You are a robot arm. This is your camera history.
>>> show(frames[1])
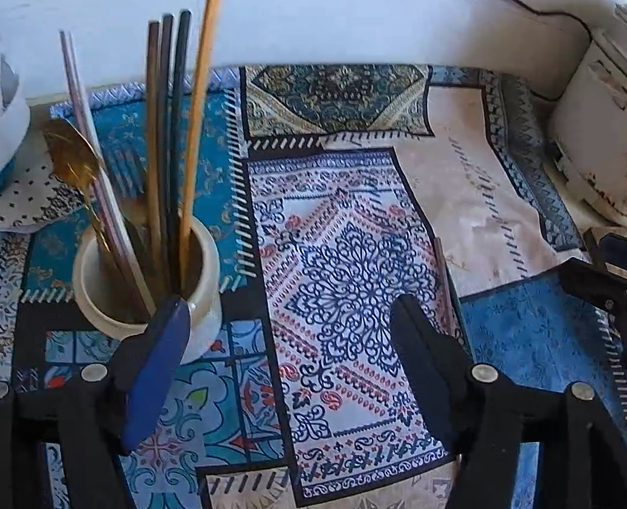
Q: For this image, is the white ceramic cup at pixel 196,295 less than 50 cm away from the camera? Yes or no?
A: yes
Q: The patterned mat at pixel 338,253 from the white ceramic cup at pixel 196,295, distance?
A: 16.4 cm
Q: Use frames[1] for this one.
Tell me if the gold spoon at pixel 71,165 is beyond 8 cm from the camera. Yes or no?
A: yes
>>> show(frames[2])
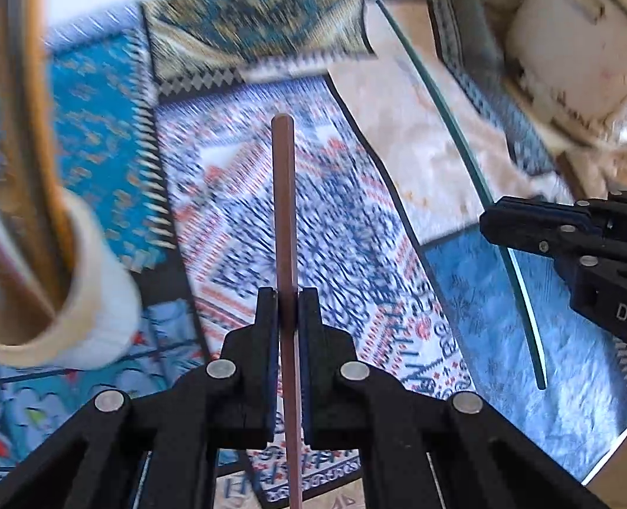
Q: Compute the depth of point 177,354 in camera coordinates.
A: 21.6 cm
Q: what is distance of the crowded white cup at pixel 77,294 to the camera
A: 13.0 cm
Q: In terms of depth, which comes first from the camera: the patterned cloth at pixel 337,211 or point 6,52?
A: point 6,52
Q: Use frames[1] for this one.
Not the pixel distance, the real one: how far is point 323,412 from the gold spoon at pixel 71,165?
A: 24.1 cm
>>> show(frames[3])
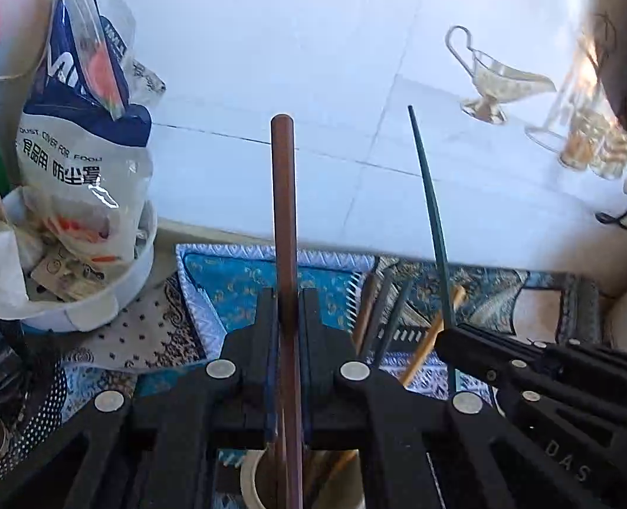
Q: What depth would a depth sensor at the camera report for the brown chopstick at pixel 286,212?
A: 12.7 cm
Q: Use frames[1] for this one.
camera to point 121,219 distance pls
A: 20.6 cm
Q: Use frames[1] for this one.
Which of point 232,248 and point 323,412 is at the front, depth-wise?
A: point 323,412
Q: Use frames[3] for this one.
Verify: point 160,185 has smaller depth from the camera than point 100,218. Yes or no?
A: no
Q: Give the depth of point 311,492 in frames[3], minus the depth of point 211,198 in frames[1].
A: -9.8 cm
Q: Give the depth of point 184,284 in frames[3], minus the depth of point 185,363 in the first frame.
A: 9.7 cm
